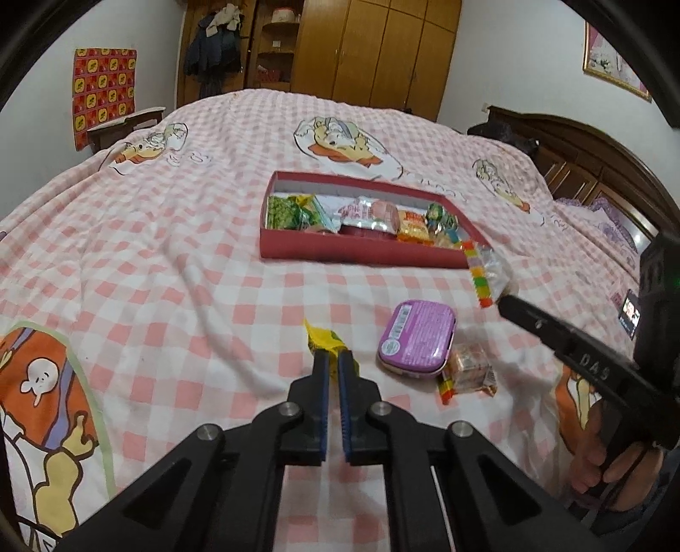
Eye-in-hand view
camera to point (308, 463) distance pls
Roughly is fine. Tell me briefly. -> Close to 0.06 m.
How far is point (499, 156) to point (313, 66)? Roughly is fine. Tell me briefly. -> It's about 2.09 m.
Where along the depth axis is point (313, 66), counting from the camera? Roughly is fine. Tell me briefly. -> Close to 1.83 m.
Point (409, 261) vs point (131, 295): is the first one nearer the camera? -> Nope.
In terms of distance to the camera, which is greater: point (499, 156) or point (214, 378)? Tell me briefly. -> Point (499, 156) is the farther one.
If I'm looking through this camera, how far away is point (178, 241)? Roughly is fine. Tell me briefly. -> Around 0.21 m.
